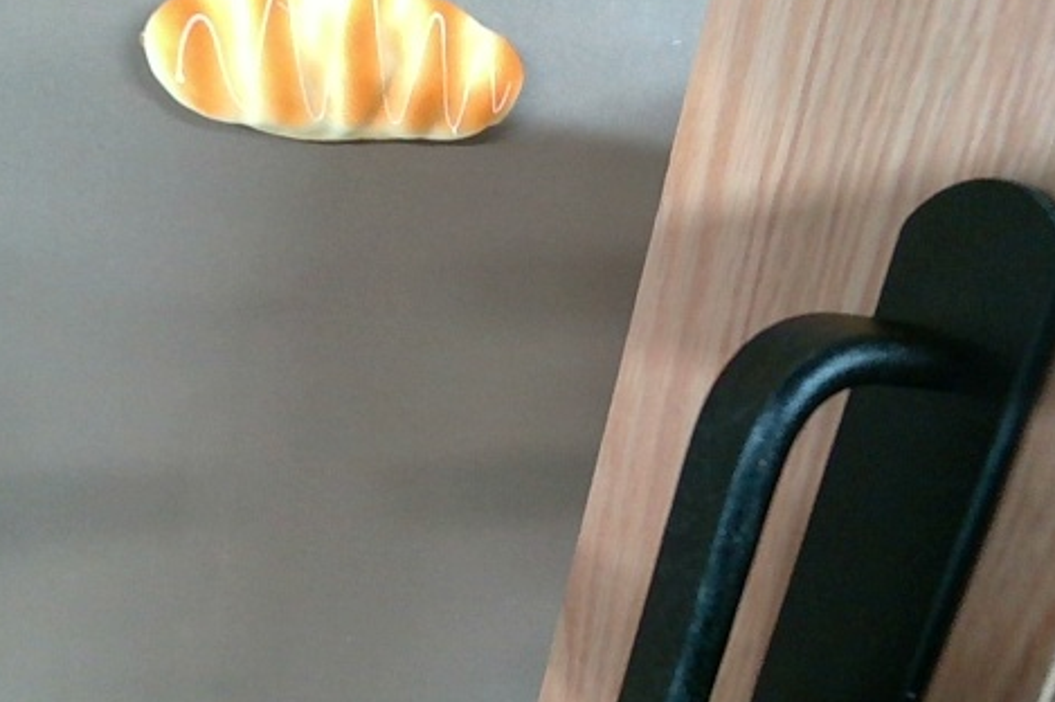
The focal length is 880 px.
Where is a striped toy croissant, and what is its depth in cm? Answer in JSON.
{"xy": [334, 46], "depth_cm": 29.4}
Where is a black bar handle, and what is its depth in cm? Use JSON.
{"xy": [700, 581], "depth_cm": 11.1}
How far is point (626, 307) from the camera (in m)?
0.39
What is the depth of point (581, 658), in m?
0.21
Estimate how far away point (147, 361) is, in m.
0.34
